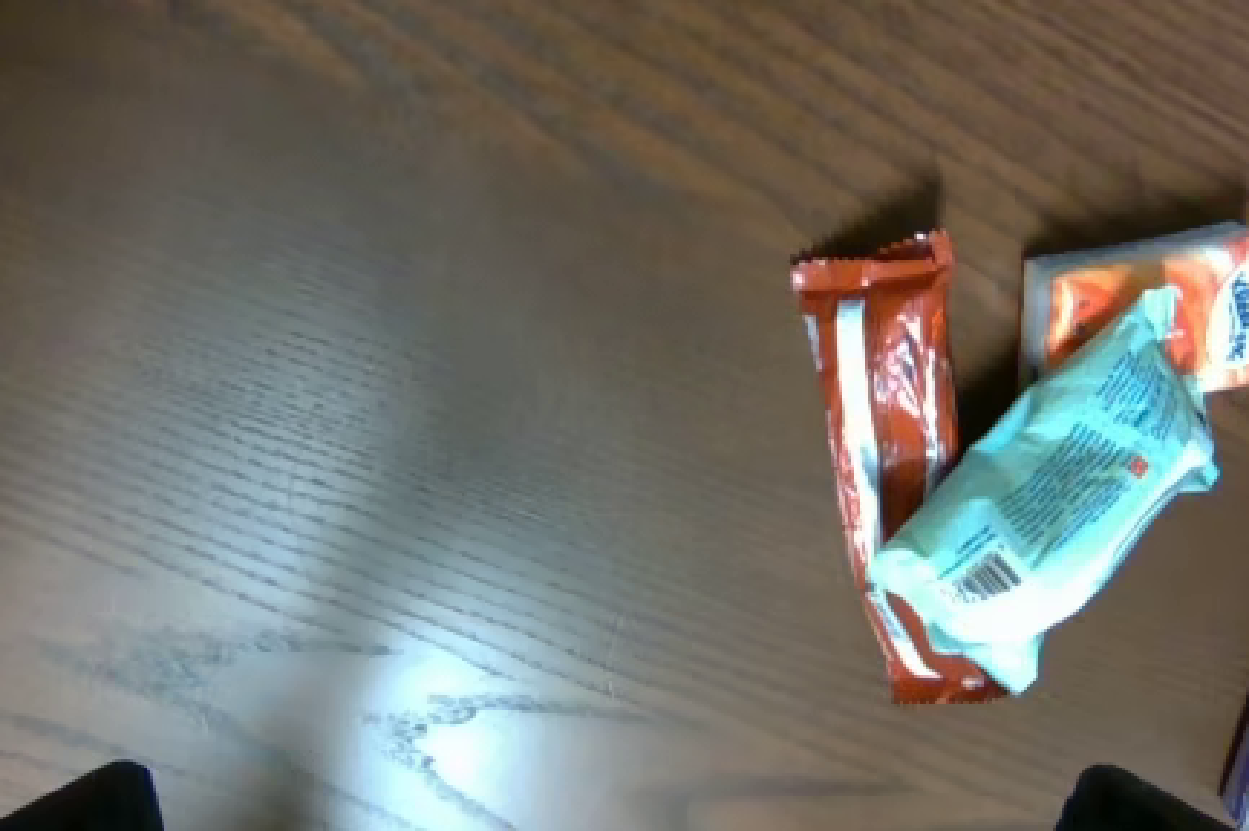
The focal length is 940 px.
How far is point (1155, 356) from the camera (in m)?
0.294
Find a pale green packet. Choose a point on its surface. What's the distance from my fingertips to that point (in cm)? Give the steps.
Where the fingertips would meet: at (597, 818), depth ≈ 9.5 cm
Pale green packet: at (999, 558), depth ≈ 29.0 cm
Ahead = object depth - fingertip depth = 29.0 - 9.5 = 19.5 cm
Right of the fingertips ≈ 12.3 cm
Down from the fingertips ≈ -1.1 cm
Total distance = √(ahead² + right² + down²) = √(19.5² + 12.3² + (-1.1)²) = 23.1 cm
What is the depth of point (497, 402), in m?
0.320
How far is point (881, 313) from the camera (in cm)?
30.5
